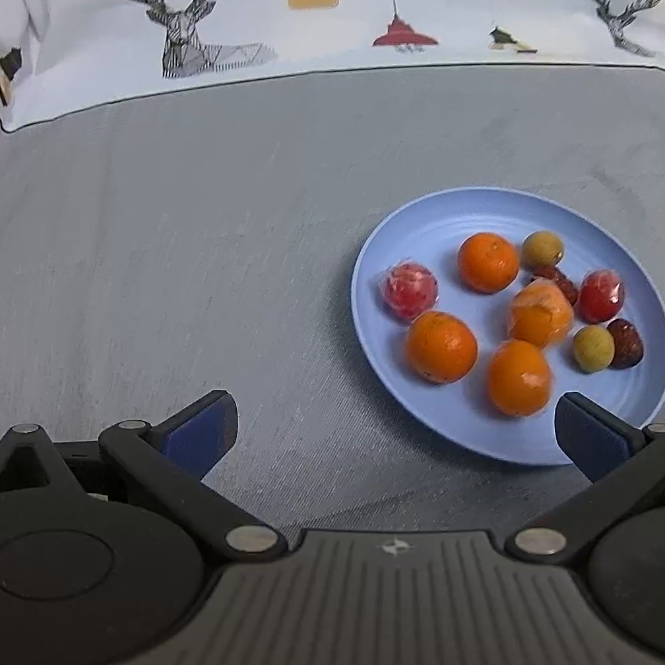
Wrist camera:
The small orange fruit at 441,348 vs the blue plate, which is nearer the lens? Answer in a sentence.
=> Depth-wise, of the small orange fruit at 441,348 and the blue plate, the nearer is the small orange fruit.
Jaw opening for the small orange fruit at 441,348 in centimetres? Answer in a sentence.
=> For the small orange fruit at 441,348, the width is 3.8 cm.
